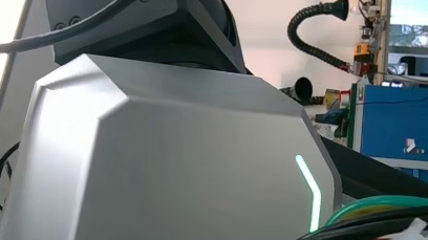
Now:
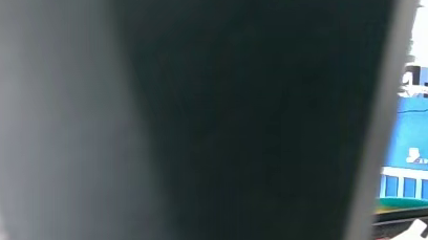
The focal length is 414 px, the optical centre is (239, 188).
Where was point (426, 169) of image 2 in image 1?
[423, 159]
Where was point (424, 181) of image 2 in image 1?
[421, 171]
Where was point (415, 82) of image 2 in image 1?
[411, 72]
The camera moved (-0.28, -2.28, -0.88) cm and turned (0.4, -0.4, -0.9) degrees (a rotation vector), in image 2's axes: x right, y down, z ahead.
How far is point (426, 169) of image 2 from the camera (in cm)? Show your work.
Same point in image 1: (423, 159)
Lens distortion: small
Without the rotation = (423, 159) rotated by (-0.4, 0.4, 0.9) degrees = (427, 165)
Shift in y = 165 - 169 = -4 px, too small to triangulate
Estimated depth: about 241.6 cm
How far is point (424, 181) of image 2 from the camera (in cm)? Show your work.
Same point in image 1: (421, 171)
Lens distortion: small
Without the rotation = (421, 171) rotated by (-0.4, 0.4, 0.9) degrees = (425, 177)
Shift in y = 177 - 181 = -4 px, too small to triangulate
Estimated depth: about 240.4 cm
